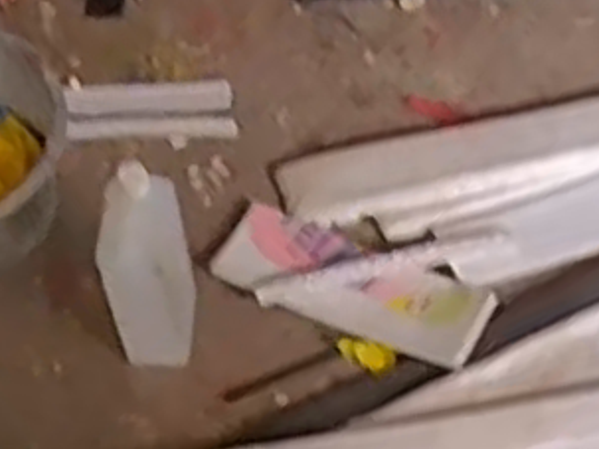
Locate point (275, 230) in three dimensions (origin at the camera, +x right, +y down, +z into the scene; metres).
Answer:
(-0.024, 0.006, 1.297)

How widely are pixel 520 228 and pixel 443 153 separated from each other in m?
0.12

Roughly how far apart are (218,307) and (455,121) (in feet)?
1.07

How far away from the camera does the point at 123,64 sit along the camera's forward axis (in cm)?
143.2

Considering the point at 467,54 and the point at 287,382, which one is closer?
the point at 287,382

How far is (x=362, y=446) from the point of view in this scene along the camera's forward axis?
3.721ft

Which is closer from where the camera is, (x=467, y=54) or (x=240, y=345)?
(x=240, y=345)

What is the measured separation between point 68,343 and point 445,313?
369 mm

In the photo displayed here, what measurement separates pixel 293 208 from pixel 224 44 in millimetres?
229

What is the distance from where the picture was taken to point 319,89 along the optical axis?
138.5 centimetres

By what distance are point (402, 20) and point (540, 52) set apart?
0.16m

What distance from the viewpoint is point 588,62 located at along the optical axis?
4.667 ft

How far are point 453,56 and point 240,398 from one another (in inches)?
18.01

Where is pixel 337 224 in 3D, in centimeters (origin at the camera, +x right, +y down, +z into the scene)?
(3.8, 0.0, 129.1)

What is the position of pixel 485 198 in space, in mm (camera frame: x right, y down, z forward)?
(189, -26, 1297)

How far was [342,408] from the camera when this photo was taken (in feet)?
3.93

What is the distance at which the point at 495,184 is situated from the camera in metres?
1.30

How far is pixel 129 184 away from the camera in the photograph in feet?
3.57

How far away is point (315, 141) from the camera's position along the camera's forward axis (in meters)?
1.35

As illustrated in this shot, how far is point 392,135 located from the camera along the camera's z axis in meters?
1.34
